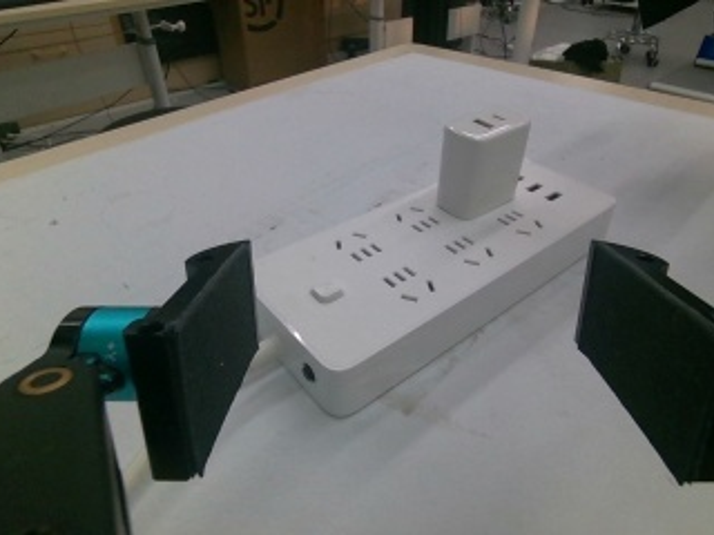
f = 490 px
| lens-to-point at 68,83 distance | 1.651 meters |
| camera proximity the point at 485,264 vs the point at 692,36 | the point at 485,264 |
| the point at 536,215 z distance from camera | 0.275 meters |
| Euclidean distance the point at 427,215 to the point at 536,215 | 0.063 meters |
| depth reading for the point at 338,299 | 0.221 meters |
